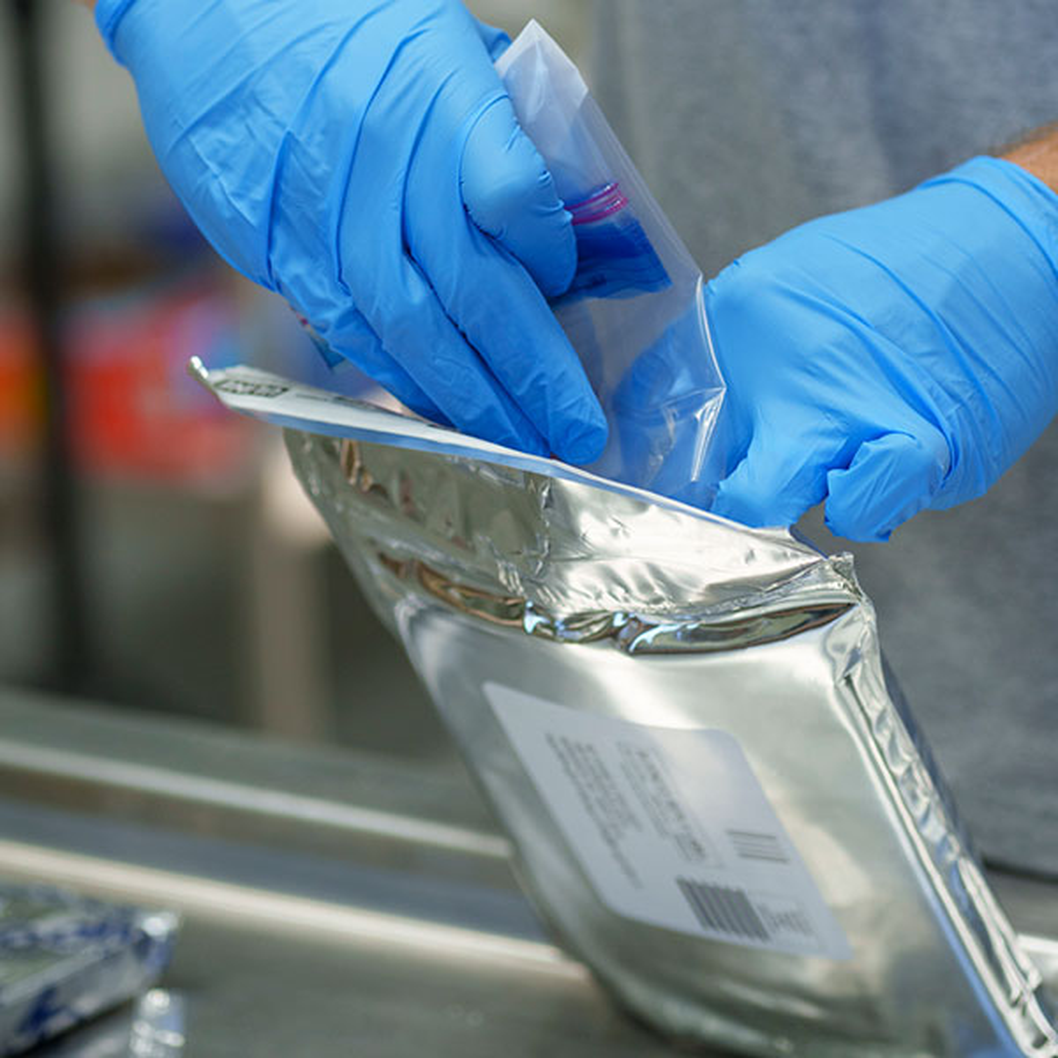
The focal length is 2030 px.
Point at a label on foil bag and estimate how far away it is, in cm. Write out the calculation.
Position in the image: (669, 827)
Endpoints: (485, 690), (849, 954)
Size in pixels = sqrt((849 - 485)**2 + (954 - 690)**2) = 450 px
Actual size ~ 12.9 cm
Distance from the camera = focal length * actual size / size in pixels = 2030 * 12.9 / 450 = 58.2 cm
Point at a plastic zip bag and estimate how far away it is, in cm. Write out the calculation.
Position in the image: (623, 286)
Endpoints: (531, 22), (697, 505)
Size in pixels = sqrt((697 - 531)**2 + (505 - 22)**2) = 511 px
Actual size ~ 15.0 cm
Distance from the camera = focal length * actual size / size in pixels = 2030 * 15.0 / 511 = 59.6 cm
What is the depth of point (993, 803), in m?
0.796
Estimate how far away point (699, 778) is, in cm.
56.7
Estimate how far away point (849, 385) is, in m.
0.613
